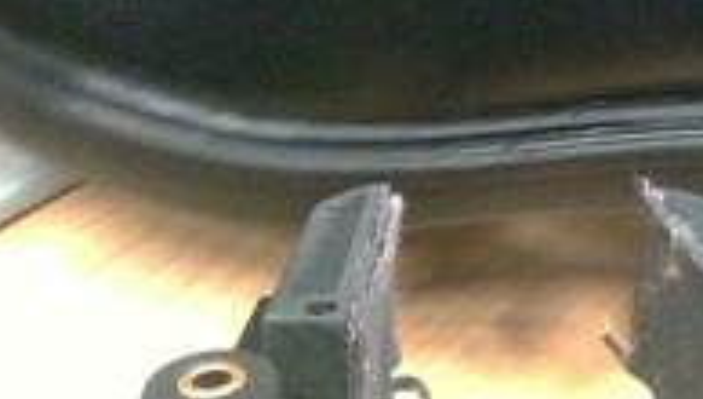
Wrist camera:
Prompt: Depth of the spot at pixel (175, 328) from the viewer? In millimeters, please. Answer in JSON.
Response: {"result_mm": 186}

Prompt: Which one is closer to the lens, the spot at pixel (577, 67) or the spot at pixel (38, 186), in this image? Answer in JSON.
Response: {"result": "spot at pixel (577, 67)"}

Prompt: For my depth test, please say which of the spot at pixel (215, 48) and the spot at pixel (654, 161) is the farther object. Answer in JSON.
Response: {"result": "spot at pixel (215, 48)"}

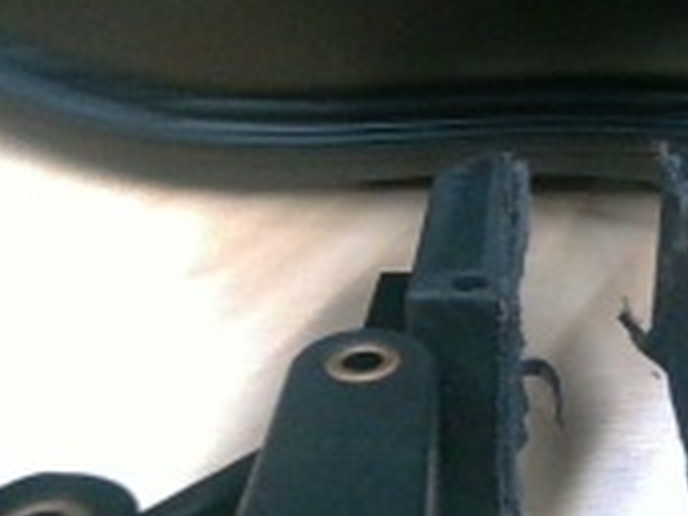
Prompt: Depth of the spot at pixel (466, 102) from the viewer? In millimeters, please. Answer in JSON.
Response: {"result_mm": 126}

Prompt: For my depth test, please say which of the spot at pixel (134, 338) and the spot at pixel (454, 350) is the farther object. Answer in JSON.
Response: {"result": "spot at pixel (134, 338)"}

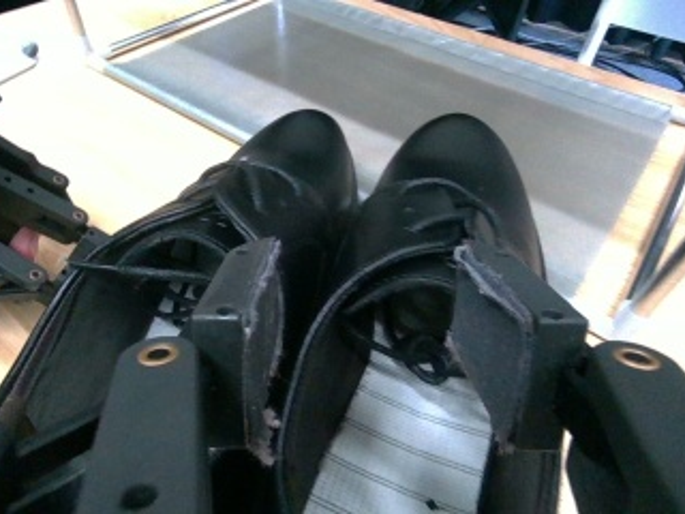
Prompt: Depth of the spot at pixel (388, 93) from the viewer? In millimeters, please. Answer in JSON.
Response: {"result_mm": 417}

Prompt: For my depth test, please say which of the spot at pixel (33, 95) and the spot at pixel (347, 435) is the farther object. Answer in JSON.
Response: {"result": "spot at pixel (33, 95)"}

